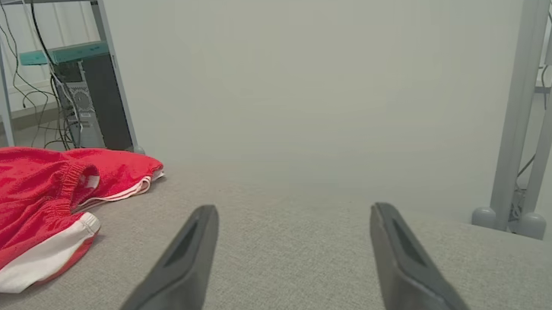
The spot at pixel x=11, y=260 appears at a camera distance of 0.33 m.
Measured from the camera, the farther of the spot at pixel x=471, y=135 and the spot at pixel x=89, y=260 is the spot at pixel x=471, y=135.
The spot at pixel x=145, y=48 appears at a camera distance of 0.99 m.
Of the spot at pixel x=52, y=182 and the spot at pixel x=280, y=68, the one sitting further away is the spot at pixel x=280, y=68.
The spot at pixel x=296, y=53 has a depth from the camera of 0.76 m.
